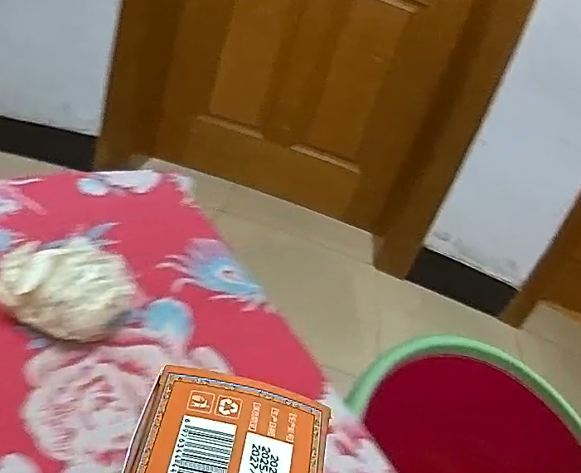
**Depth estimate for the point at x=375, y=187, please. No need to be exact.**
The depth is 1.64 m.

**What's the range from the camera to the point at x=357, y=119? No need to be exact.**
It's 1.54 m away.

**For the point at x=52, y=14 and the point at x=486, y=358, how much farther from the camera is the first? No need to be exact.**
The point at x=52, y=14 is 0.86 m farther back.

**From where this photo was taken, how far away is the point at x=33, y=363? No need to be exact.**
0.23 m, roughly.

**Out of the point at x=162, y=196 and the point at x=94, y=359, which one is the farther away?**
It would be the point at x=162, y=196.

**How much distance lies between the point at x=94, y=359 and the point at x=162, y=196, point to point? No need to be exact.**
About 0.19 m.

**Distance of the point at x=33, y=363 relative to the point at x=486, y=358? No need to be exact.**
~0.34 m

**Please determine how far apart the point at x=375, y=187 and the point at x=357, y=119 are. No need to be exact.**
Roughly 0.23 m in a straight line.

